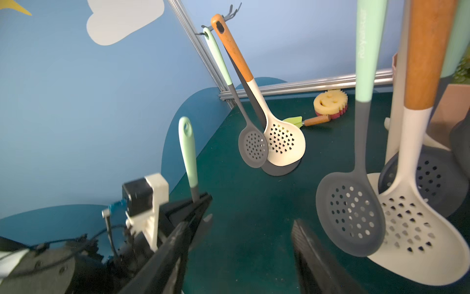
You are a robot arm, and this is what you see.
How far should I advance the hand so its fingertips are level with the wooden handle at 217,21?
27.5 cm
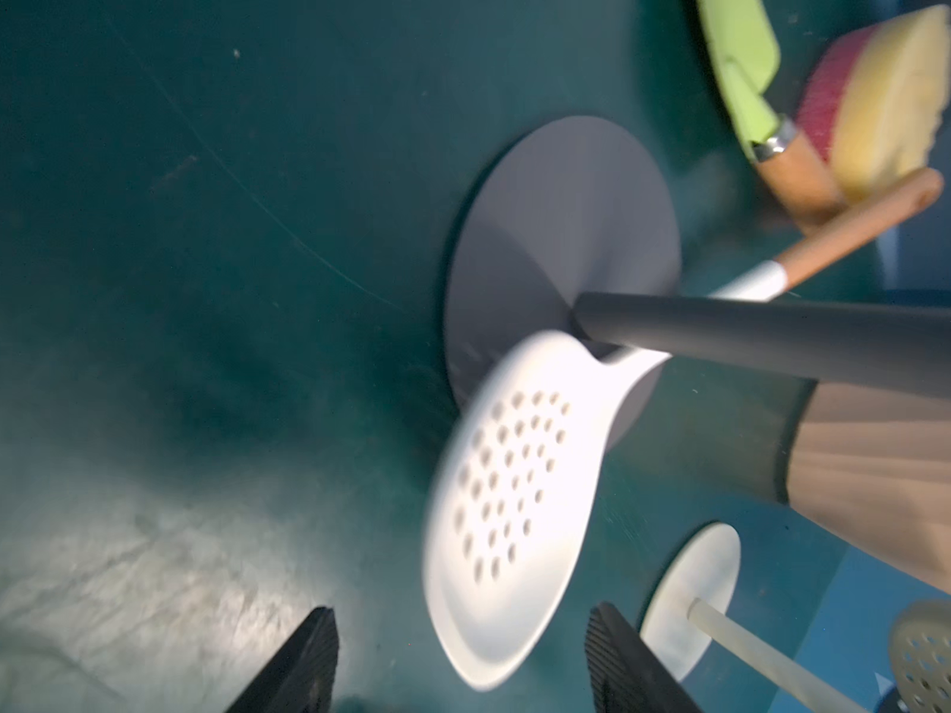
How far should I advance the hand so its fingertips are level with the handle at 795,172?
15.8 cm
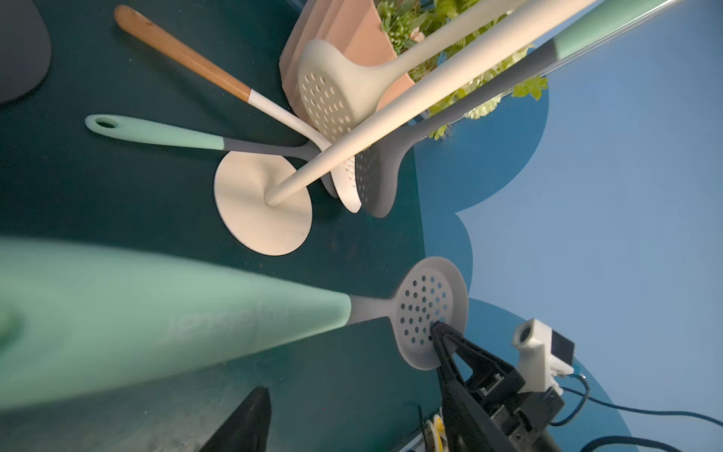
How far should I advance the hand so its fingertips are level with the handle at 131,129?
18.9 cm
